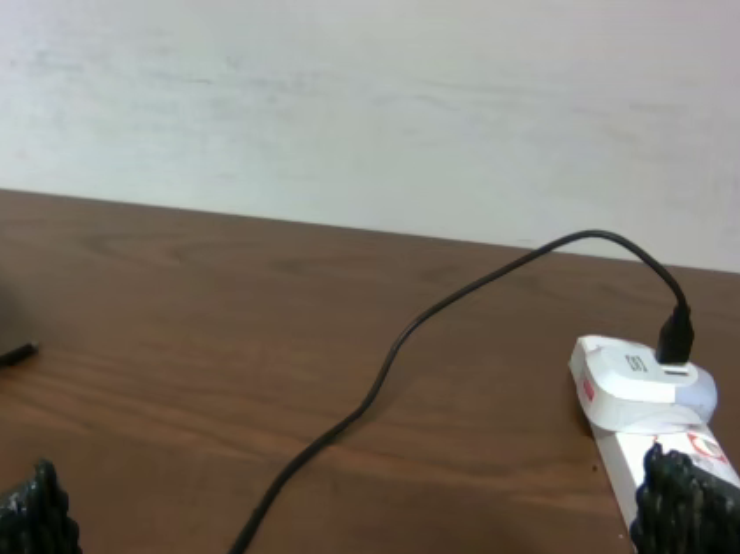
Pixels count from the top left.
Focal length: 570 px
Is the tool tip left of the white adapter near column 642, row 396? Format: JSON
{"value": true}
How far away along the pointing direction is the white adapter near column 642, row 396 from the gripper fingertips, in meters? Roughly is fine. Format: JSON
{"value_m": 0.19}
